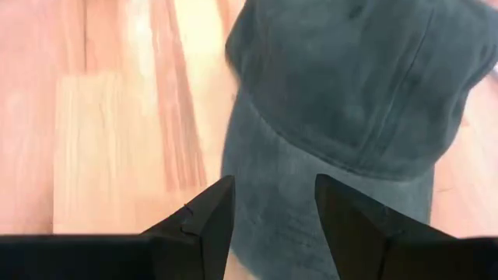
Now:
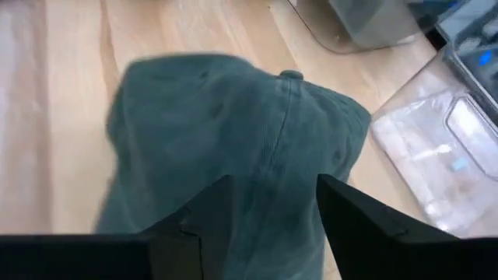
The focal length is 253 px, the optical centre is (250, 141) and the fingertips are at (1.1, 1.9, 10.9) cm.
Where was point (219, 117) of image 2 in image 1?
[359, 17]
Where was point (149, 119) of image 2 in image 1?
[288, 25]
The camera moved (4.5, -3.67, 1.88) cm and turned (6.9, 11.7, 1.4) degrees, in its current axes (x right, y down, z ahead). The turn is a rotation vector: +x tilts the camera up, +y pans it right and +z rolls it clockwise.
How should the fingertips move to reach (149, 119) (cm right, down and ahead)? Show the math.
Match in image 1: (288, 25)
Lens distortion: small
With the camera's turn undone = (288, 25) rotated by (-6.9, -11.7, -1.4) degrees = (233, 61)
Shift in x = 233 − 149 = 84 px
Pixels from centre = 233 − 250 = -17 px
Depth = (focal length × move right − pixels from centre × move ahead) ÷ shift = (253 × 4.5 − (-17) × 1.88) ÷ 84 = (1138.5 − (-31.96)) ÷ 84 = 1170.46 ÷ 84 = 13.9 cm
Right of the camera = (x − centre x) × depth ÷ focal length = (149 − 250) × 13.9 ÷ 253 = -5.5 cm
Down from the camera = (y − centre y) × depth ÷ focal length = (119 − 141) × 13.9 ÷ 253 = -1.2 cm
Offset = (right, down, depth) − fingertips = (-5.5, -1.2, 13.9) − (1.1, 1.9, 10.9) = (-6.6, -3.1, 3.0) cm
Would the fingertips close on that exact spot? no
